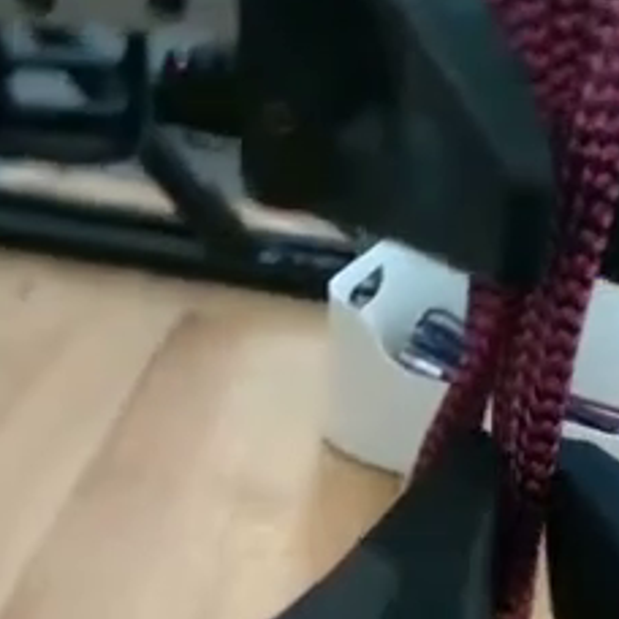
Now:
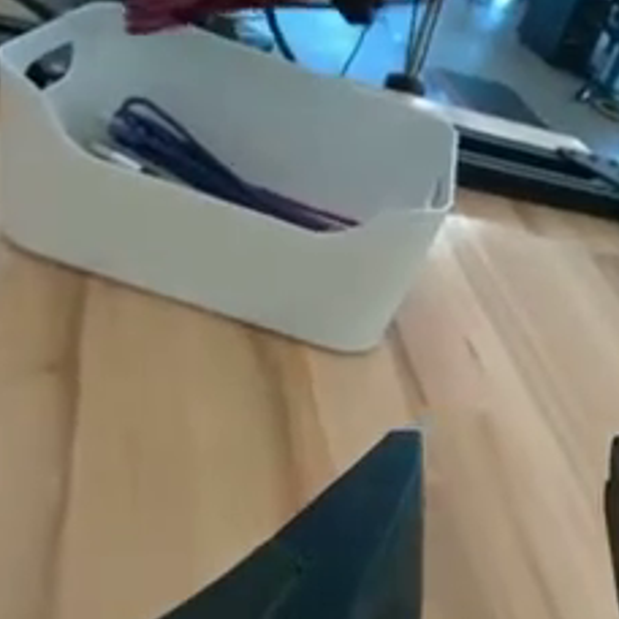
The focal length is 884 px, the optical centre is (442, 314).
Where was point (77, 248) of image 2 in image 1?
[390, 451]
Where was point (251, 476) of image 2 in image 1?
out of view
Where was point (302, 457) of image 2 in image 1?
out of view
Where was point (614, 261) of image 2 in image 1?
out of view
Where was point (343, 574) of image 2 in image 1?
on the gripper
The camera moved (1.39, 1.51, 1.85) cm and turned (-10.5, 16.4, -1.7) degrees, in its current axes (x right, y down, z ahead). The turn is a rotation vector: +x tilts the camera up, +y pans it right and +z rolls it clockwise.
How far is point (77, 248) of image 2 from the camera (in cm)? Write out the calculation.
Same point in image 1: (390, 451)
Lens distortion: small
Without the rotation = (390, 451) rotated by (10.5, -16.4, 1.7) degrees = (124, 285)
Parallax in x = 124 - 77 = 47 px
Pixels from centre = 124 - 442 = -318 px
Depth = (focal length × move right - pixels from centre × move ahead) / parallax = (884 × 1.39 - (-318) × 1.85) / 47 = (1228.76 - (-588.3)) / 47 = 1817.06 / 47 = 38.7 cm
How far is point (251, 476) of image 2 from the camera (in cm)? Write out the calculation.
Same point in image 1: out of view, so can't triangulate
Depth ≈ 31.8 cm
